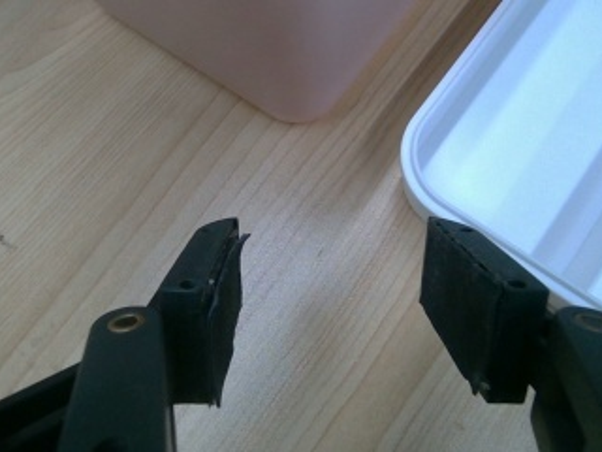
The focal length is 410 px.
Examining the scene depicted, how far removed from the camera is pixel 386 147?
178 mm

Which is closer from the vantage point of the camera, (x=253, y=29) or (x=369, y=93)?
(x=253, y=29)

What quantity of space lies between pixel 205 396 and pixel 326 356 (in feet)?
0.296

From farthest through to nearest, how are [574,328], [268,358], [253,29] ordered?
[268,358] → [253,29] → [574,328]

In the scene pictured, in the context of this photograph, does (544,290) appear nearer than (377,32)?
Yes

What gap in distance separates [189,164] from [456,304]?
5.33 inches

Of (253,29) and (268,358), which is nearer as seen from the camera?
(253,29)

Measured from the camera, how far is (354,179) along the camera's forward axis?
0.176 m

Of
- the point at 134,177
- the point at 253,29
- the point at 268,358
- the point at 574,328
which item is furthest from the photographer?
the point at 134,177

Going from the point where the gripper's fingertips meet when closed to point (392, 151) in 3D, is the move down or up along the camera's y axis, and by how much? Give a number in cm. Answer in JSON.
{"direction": "up", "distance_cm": 4.0}

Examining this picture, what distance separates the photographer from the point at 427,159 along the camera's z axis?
0.569 feet

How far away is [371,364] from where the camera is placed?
15.7 cm

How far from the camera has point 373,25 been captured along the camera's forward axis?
16.7 cm

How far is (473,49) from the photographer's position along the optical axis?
0.154m

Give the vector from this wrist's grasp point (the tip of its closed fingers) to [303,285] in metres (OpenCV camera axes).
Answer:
(-0.005, 0.016, 0.052)

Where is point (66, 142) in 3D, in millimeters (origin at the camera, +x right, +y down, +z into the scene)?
(-112, -40, 192)

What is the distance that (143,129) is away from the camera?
190mm

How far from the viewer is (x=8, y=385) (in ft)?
0.541

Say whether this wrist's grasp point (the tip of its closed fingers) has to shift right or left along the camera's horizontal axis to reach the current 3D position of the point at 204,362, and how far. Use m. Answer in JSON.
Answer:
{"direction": "left", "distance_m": 0.024}

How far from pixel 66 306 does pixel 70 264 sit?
0.059 ft

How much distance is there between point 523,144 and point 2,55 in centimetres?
25.8

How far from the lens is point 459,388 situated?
152 millimetres

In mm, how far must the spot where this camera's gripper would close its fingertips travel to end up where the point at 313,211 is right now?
61

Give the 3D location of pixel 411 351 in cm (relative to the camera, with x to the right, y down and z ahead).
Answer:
(4.2, 4.8, 15.7)

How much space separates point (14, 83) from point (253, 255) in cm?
15.5

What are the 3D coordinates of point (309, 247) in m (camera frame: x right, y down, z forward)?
(0.003, 0.009, 0.170)

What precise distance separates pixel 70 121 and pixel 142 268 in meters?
0.084
